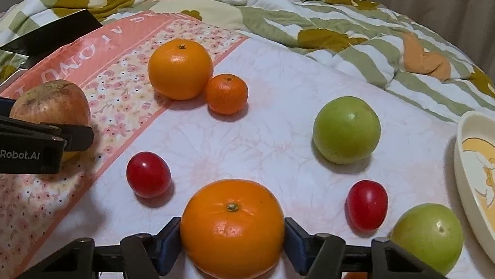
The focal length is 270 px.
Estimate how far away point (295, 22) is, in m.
0.686
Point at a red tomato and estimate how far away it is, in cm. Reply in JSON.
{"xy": [148, 174], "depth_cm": 16.4}
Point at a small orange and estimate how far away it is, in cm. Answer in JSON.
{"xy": [231, 226], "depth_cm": 11.3}
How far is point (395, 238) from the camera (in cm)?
14.3
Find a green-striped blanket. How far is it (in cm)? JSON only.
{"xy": [295, 9], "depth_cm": 72.6}
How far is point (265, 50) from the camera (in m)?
0.292
